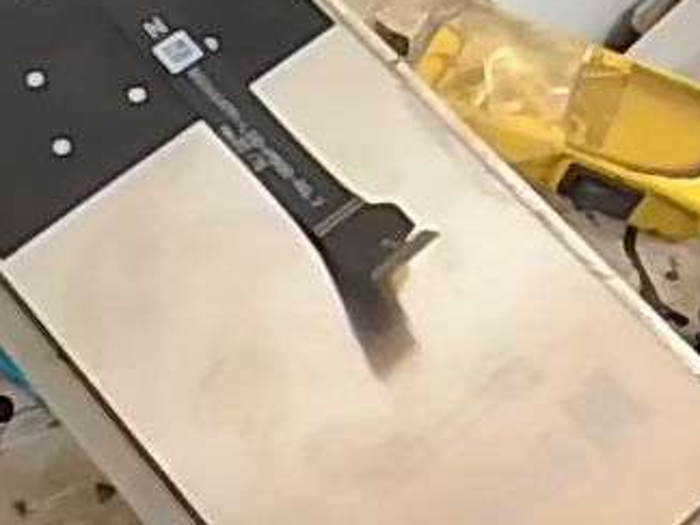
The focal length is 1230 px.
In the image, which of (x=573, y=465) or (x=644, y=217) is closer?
(x=573, y=465)

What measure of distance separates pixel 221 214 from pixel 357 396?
0.04 metres

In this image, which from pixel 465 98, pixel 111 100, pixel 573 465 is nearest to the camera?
pixel 573 465

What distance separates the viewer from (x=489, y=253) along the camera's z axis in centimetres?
19.6

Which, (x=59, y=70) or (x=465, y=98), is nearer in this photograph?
(x=59, y=70)

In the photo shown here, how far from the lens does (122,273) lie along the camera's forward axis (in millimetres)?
192

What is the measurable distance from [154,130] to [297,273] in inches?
1.39

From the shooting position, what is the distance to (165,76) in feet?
0.68

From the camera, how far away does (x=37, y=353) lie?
0.19m

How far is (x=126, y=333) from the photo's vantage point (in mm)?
188

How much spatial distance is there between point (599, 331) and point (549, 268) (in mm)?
13

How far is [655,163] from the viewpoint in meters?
0.33

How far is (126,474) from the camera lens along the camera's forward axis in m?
0.18

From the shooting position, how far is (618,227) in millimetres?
341

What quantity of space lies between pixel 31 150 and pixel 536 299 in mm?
85

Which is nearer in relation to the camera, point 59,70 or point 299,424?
point 299,424

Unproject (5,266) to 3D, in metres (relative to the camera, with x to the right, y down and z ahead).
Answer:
(-0.054, 0.001, 0.192)

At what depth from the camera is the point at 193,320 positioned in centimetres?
18.9

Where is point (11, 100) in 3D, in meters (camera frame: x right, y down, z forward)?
(-0.056, -0.027, 0.204)

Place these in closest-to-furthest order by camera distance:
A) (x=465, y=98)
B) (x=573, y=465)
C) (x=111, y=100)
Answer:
(x=573, y=465), (x=111, y=100), (x=465, y=98)

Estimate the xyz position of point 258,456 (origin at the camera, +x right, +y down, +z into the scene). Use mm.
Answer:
(-14, 29, 180)

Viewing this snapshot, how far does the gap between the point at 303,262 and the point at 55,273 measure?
0.127 ft

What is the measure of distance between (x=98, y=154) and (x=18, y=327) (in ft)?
0.10
